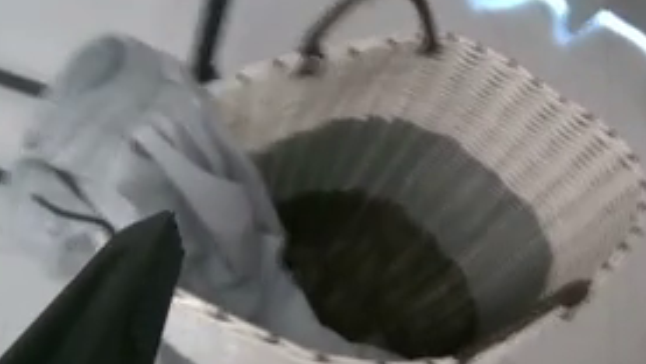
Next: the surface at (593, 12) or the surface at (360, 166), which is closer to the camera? The surface at (360, 166).
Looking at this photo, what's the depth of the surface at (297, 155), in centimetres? Approx. 86.0 cm.
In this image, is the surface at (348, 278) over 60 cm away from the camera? Yes.
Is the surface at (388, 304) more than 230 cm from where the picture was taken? No.
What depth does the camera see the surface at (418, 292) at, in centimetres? Approx. 102.0 cm.
